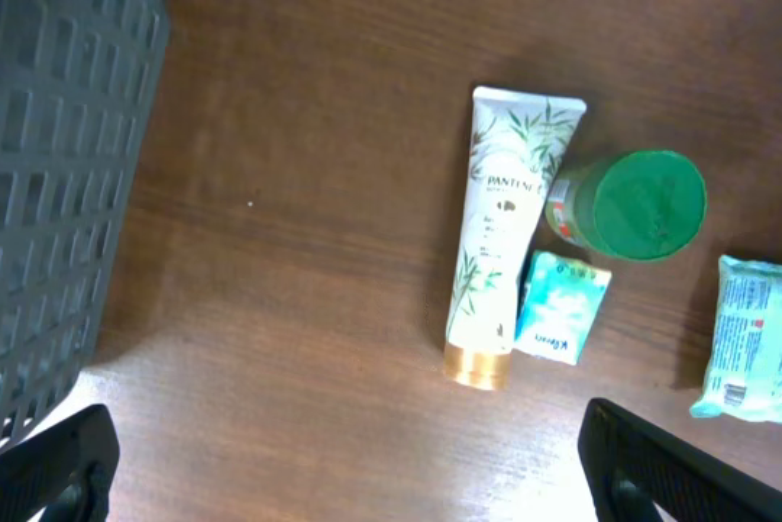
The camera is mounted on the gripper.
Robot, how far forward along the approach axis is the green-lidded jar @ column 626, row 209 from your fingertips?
around 7.5in
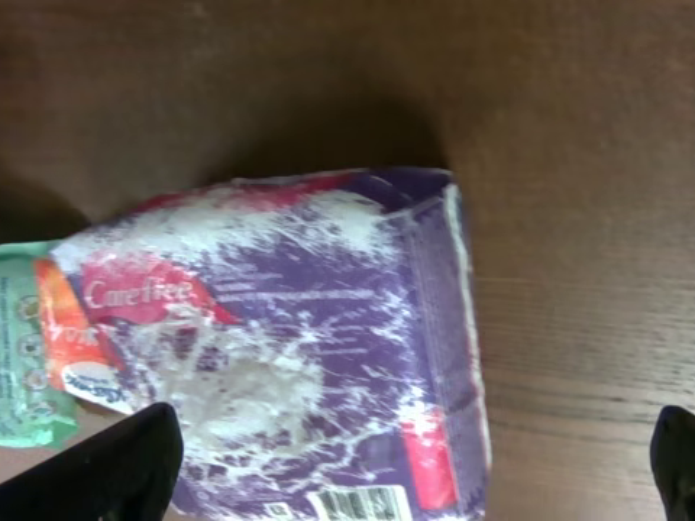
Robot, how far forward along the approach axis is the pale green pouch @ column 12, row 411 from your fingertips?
around 3.9in
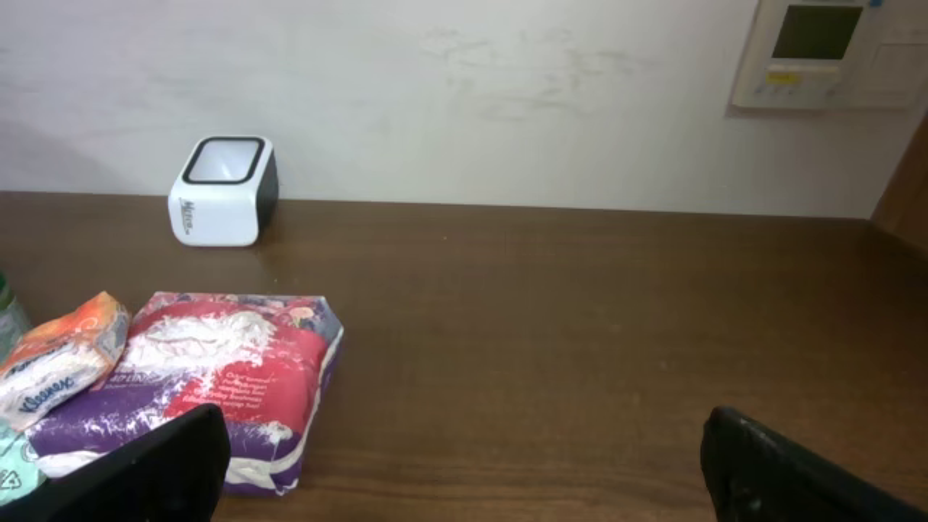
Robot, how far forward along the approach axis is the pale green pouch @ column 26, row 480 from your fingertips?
around 3.8in
